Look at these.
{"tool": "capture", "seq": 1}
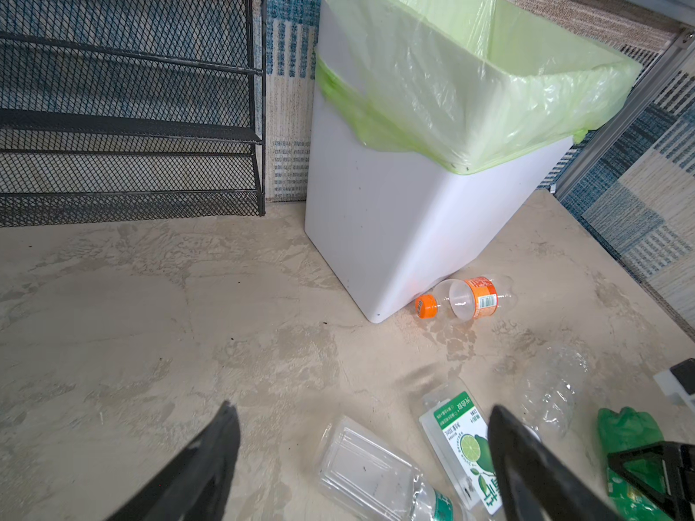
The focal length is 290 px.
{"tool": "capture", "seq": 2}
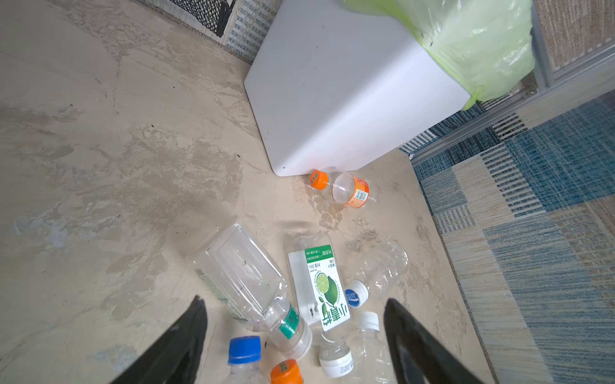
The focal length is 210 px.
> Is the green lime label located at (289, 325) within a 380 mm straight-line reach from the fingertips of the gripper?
yes
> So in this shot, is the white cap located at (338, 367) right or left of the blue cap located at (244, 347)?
right
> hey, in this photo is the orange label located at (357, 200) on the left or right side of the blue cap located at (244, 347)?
right
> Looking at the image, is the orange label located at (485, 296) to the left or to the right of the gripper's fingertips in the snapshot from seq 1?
right
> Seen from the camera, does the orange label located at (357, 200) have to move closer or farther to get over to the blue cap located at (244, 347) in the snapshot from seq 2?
closer
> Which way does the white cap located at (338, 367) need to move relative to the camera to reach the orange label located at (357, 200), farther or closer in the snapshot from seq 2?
farther
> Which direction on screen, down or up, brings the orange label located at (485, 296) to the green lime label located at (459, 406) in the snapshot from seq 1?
down
